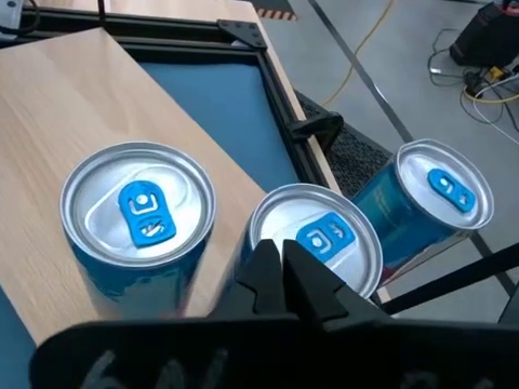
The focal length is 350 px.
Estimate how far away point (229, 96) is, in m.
0.43
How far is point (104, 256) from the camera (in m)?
0.11
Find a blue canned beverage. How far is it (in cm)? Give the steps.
Pixel: (137, 209)
Edges: (65, 230), (210, 230)
Size in the image = 210 - 65 = 145 px
True size ≈ 4.8 cm
Depth = focal length × true size / size in the image = 350 × 4.8 / 145 = 11.6 cm
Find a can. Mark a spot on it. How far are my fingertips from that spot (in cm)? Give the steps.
Where the fingertips would meet: at (282, 254), depth ≈ 10.9 cm
Can: at (425, 201), depth ≈ 16.0 cm
Forward = object depth - fingertip depth = 16.0 - 10.9 = 5.1 cm
Right of the fingertips ≈ 7.0 cm
Down from the fingertips ≈ -1.5 cm
Straight-line distance = √(forward² + right² + down²) = √(5.1² + 7.0² + (-1.5)²) = 8.8 cm
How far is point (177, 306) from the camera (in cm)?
15.3
